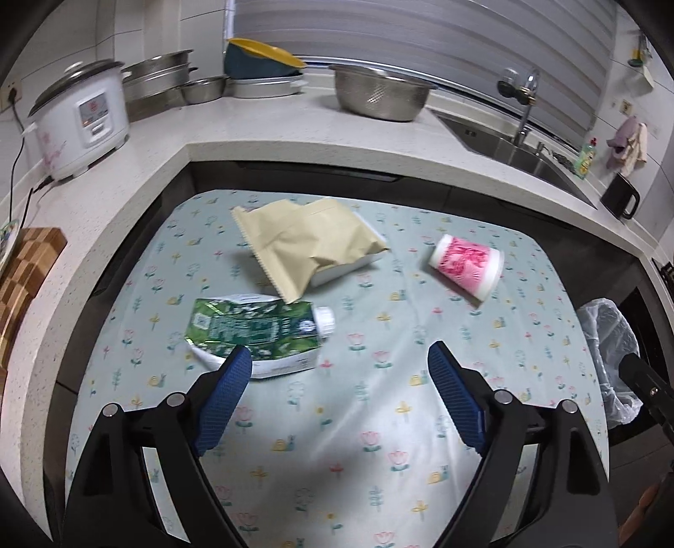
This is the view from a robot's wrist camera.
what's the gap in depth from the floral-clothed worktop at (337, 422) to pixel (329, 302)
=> 7.9 cm
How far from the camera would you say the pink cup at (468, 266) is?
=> 27.5 cm
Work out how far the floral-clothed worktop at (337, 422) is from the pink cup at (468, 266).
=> 21.8 cm
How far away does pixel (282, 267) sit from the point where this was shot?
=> 22.5 cm
